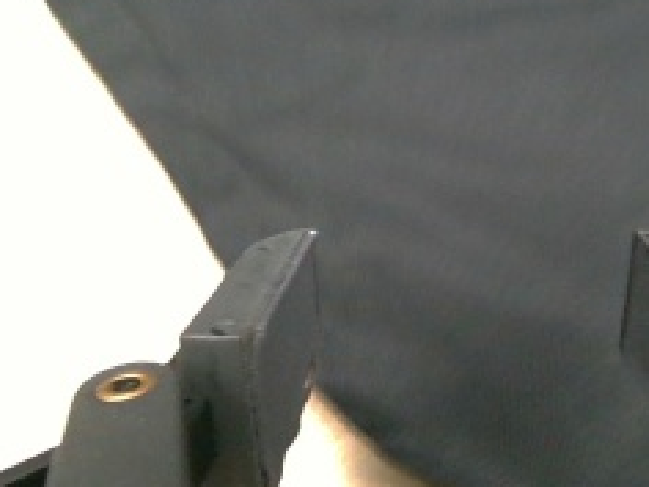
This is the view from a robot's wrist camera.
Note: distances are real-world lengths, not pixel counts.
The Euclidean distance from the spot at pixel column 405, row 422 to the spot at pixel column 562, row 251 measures 6.7 centimeters.
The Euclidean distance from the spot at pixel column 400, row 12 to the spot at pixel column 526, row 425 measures 14.0 centimeters.
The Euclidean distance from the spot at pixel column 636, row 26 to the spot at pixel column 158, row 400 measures 19.1 centimeters.
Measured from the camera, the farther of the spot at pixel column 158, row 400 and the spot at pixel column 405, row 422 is the spot at pixel column 405, row 422.
